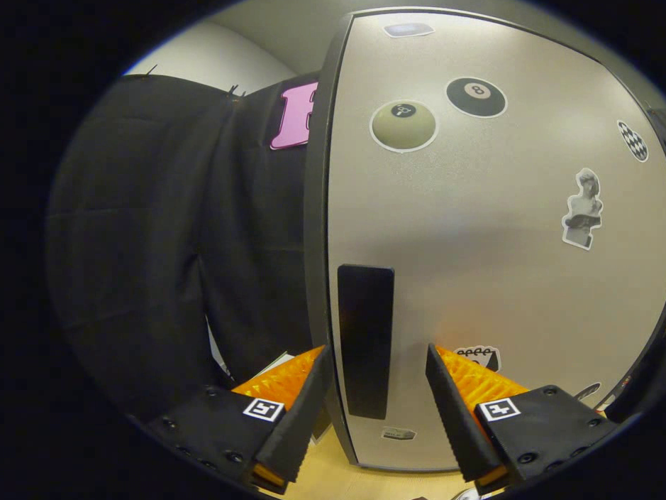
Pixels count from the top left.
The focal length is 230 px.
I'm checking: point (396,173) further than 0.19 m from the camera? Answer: No.
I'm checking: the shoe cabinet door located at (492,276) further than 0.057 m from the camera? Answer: Yes.
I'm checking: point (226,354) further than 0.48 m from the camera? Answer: Yes.
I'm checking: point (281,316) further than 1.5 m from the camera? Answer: No.
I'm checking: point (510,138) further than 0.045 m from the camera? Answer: Yes.
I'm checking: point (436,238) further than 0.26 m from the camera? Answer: No.
